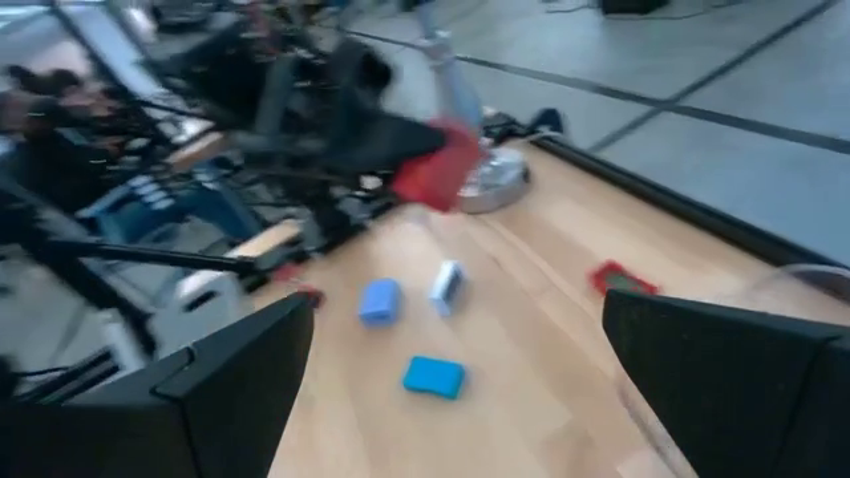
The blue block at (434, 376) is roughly 1.3 inches across.
